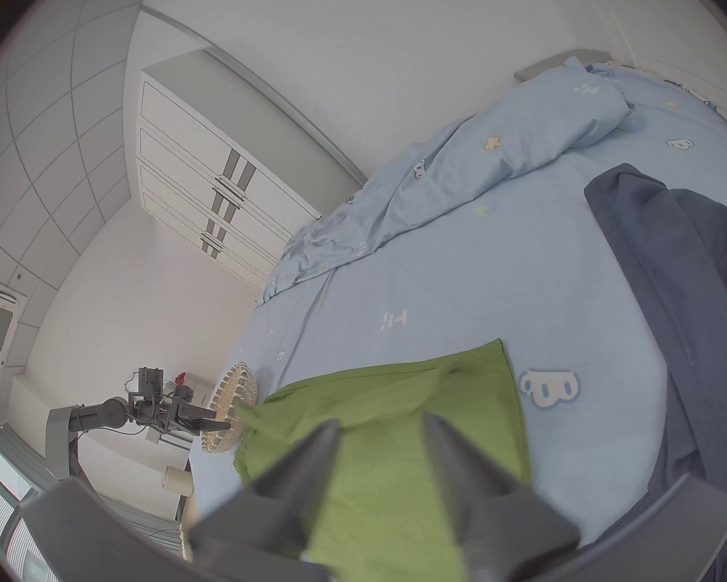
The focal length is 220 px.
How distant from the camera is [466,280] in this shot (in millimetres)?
282

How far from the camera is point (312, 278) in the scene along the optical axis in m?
0.78

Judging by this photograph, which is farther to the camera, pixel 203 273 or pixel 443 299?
pixel 203 273

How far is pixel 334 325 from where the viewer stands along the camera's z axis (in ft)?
1.54

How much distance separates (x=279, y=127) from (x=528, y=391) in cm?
168.9

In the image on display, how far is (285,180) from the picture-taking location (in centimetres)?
116.3

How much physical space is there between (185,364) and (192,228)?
2.12 metres

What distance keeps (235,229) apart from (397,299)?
1.73 m

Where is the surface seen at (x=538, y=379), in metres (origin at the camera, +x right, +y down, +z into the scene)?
(0.153, 0.075, 0.153)

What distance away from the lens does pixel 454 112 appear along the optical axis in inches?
39.42

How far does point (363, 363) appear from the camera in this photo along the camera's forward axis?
0.33m

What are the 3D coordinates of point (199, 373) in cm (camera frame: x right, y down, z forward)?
(-246.6, 118.0, 277.5)

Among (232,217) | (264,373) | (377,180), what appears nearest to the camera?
(264,373)

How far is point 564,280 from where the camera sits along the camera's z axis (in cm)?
17.9

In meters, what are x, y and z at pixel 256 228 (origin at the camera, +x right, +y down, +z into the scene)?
(-0.790, -0.463, 1.554)

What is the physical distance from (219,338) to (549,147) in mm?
3885

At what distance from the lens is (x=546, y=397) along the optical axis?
139mm

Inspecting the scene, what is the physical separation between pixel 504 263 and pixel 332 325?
0.35 meters

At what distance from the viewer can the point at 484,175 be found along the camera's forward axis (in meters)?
0.34

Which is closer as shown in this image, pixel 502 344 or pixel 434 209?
pixel 502 344

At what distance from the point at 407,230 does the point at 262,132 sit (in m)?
1.24

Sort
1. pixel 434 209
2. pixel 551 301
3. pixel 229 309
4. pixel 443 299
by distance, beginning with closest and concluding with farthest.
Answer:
1. pixel 551 301
2. pixel 443 299
3. pixel 434 209
4. pixel 229 309
